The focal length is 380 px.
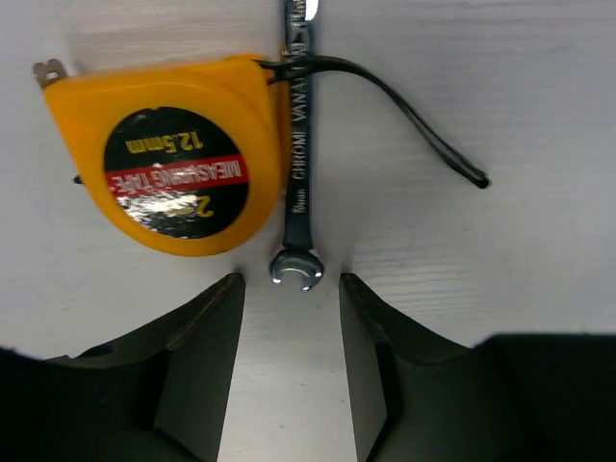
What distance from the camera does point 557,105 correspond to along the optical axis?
0.114 metres

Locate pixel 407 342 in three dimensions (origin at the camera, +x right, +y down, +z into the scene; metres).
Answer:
(0.022, 0.022, 0.078)

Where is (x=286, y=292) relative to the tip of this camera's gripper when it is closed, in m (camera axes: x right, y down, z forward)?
(-0.002, 0.005, 0.003)

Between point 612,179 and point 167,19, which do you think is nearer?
point 167,19

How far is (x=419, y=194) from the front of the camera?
13.0 centimetres

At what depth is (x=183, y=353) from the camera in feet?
0.261

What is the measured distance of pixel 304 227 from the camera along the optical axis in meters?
0.133

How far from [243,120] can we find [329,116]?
1.24 inches

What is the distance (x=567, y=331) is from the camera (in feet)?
0.554

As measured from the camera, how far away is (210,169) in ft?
0.334

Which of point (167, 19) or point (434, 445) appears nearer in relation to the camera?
point (434, 445)

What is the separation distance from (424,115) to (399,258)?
54 mm

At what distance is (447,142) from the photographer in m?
0.120

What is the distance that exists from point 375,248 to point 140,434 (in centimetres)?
10.0

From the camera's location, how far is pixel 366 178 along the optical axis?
126 millimetres

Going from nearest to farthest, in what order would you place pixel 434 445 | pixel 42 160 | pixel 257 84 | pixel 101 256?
pixel 434 445 → pixel 257 84 → pixel 42 160 → pixel 101 256

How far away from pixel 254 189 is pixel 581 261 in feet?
0.434

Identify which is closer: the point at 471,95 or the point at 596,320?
the point at 471,95

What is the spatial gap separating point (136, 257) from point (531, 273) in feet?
0.510

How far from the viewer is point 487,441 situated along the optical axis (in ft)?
0.124

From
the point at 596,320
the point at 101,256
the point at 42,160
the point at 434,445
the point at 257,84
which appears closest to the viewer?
the point at 434,445

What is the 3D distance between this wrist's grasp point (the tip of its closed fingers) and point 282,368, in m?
0.054

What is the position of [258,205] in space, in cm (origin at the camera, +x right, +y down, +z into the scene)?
(-1.3, -0.9, 10.9)

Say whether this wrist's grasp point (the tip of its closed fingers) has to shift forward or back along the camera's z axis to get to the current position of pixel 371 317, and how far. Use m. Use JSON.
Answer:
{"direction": "back", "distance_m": 0.054}

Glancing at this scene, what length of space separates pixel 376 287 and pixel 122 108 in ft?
0.357

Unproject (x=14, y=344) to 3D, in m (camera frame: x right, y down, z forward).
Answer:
(-0.129, 0.048, 0.165)

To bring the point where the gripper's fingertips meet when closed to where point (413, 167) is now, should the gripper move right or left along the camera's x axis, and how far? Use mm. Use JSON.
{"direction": "right", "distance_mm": 42}
